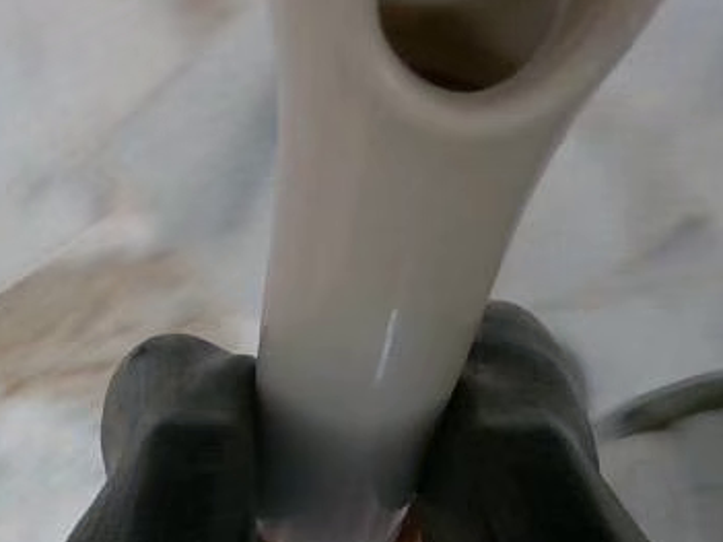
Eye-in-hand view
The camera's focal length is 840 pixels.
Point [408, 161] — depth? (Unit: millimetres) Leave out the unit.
63
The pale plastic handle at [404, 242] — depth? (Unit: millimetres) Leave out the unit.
67
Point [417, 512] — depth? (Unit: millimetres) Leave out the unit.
96
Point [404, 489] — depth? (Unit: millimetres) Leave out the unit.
91
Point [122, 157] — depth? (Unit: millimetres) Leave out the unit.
657
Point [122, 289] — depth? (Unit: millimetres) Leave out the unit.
651
